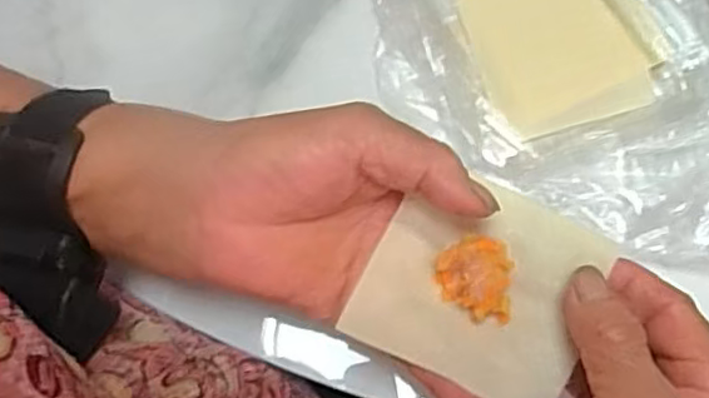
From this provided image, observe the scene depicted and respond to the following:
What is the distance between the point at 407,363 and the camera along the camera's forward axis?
0.924 ft

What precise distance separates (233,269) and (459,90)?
0.519 ft

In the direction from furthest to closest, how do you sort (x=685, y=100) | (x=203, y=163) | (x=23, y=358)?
1. (x=685, y=100)
2. (x=203, y=163)
3. (x=23, y=358)

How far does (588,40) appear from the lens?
1.260 feet

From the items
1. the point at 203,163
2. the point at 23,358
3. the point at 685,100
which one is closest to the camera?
the point at 23,358

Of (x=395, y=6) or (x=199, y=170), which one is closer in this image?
(x=199, y=170)

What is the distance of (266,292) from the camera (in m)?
0.28

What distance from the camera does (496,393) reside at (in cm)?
27.8

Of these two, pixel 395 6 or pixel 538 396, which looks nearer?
pixel 538 396

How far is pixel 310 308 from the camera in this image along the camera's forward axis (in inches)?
11.47

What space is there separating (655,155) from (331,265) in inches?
7.17

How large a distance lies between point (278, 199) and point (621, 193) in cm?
17.5

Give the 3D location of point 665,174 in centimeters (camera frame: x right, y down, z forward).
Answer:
(15.4, -1.2, 36.4)

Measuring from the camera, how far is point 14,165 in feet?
0.92

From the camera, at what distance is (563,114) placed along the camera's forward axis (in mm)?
376

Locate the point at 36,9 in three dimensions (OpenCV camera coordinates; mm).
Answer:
(-161, -97, 403)

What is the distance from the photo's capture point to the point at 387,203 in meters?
0.30

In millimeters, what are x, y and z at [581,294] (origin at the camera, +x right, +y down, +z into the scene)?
(79, 33, 259)

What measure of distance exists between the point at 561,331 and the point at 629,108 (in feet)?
0.50

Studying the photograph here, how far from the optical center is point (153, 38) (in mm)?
397

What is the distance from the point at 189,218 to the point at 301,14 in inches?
6.28

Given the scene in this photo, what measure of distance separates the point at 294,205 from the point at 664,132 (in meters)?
0.20

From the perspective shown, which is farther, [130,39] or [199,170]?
[130,39]
